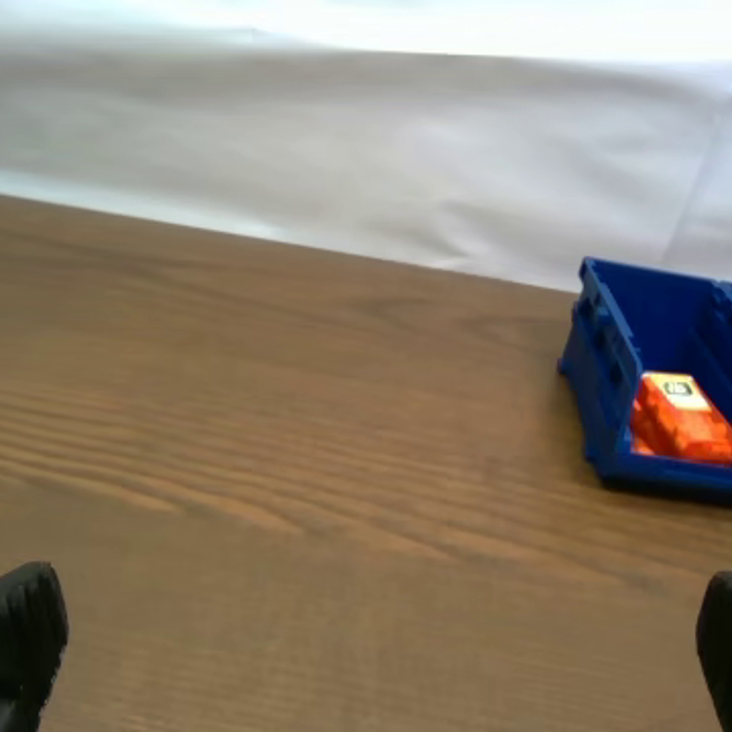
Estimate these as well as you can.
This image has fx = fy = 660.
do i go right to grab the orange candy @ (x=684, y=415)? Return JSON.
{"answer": true}
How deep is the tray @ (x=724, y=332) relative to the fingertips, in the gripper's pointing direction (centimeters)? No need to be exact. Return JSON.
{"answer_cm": 34}
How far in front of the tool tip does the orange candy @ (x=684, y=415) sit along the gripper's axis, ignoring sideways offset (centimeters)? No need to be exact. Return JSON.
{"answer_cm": 26}
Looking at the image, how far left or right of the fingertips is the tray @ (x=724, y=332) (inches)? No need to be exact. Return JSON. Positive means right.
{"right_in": 8}
